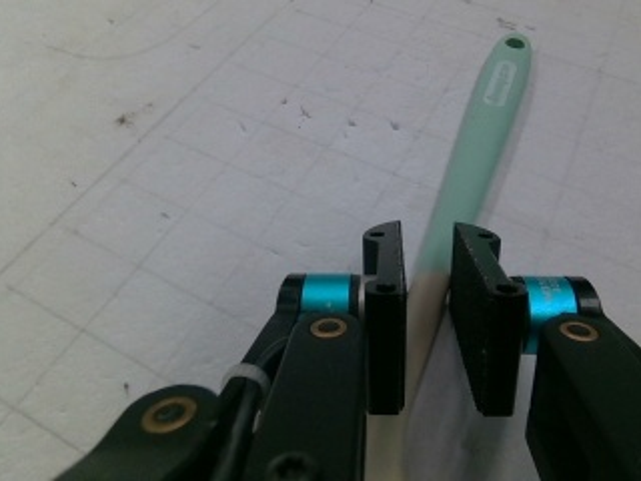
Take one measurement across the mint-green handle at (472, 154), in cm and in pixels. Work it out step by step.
Real size ≈ 1.4 cm
Edge pixels: (454, 148), (497, 164)
Size in the image = √((497 - 454)² + (164 - 148)²) = 46 px
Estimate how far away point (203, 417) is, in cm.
5.5
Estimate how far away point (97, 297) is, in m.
0.110
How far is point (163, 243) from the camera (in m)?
0.118
